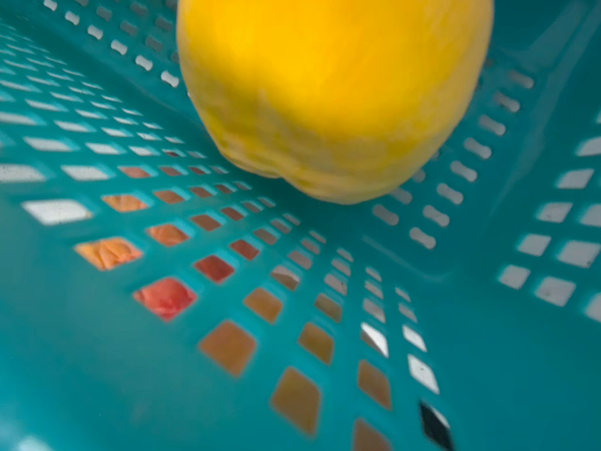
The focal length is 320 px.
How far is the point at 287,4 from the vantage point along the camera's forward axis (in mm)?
61

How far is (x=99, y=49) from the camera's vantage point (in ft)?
0.521

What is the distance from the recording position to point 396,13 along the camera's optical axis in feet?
0.204

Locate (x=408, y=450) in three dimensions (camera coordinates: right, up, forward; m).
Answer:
(0.020, -0.039, 0.062)

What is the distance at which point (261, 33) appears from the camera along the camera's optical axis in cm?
6.4

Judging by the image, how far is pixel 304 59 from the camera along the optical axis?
0.206 ft

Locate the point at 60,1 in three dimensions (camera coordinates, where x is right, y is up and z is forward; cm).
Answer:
(-13.1, 11.4, 16.1)

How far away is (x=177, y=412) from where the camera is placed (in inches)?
1.48

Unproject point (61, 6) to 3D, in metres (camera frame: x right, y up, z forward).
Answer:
(-0.130, 0.111, 0.161)

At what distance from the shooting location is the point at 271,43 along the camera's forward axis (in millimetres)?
64

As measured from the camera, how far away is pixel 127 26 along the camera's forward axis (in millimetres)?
155

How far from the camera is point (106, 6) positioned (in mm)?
157
